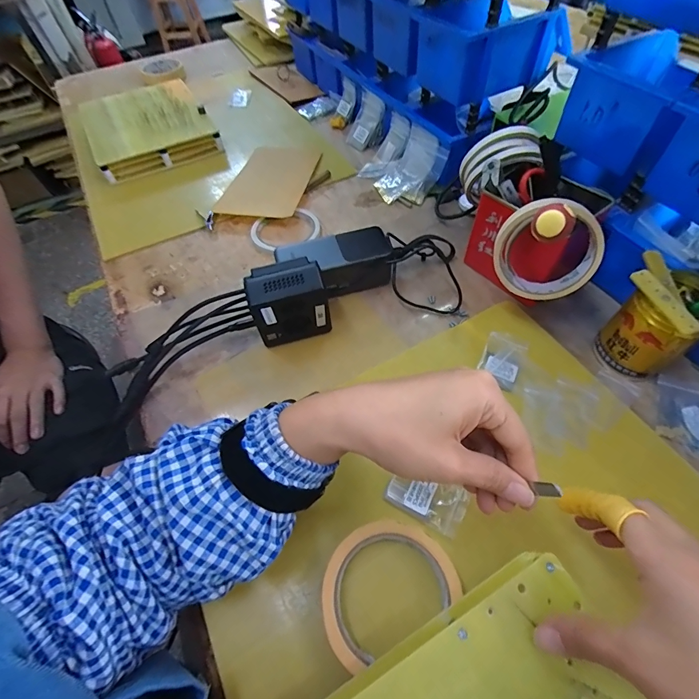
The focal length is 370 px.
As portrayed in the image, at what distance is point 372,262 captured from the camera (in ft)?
1.378

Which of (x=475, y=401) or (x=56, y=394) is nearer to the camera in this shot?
(x=475, y=401)

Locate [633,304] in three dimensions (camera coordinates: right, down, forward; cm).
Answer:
(25.4, -4.0, 33.1)

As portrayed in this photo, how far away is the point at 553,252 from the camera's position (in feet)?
1.188

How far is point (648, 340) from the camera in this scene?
0.321 m

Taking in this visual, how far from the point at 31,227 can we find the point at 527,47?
216.9cm

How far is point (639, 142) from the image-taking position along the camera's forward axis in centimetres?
34.0

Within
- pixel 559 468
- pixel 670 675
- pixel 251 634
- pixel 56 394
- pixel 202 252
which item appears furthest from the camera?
pixel 56 394

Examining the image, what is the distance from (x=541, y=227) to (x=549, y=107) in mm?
268

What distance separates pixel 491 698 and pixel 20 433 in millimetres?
647

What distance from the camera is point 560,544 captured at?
28.4 cm

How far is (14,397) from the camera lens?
21.37 inches

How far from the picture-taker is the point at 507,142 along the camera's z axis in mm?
389

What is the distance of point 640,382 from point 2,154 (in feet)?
7.826

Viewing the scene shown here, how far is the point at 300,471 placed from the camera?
218mm

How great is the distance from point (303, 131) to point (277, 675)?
748 millimetres

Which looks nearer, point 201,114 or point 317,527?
point 317,527

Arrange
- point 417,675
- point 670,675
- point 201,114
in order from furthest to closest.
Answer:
point 201,114, point 417,675, point 670,675

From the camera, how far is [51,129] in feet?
5.604

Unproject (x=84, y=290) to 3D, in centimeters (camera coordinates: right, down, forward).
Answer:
(-108.2, -24.2, 150.6)

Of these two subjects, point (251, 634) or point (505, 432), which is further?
point (251, 634)

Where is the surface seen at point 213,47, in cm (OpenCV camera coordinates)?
(-33.6, -74.3, 90.9)

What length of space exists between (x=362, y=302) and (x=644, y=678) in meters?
0.360
